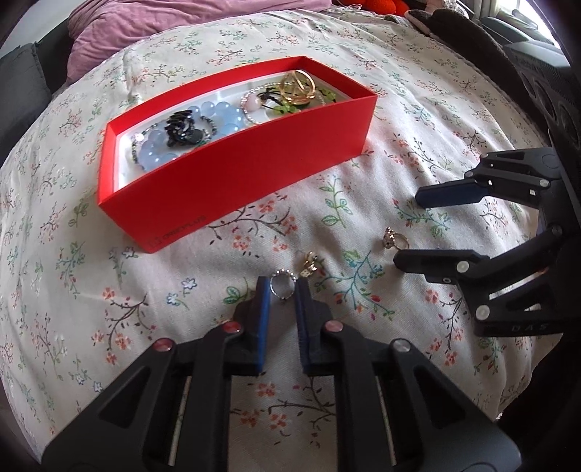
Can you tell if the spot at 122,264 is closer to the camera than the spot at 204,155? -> no
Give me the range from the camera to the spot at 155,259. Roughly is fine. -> I'd say 127 millimetres.
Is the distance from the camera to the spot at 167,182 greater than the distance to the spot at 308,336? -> yes
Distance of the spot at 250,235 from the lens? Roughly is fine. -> Roughly 134 millimetres.
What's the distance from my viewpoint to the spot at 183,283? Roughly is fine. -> The spot at 183,283 sits about 122 millimetres away.
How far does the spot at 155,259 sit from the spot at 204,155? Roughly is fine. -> Best guess: 76 millimetres.
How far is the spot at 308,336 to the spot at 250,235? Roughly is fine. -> 76 millimetres
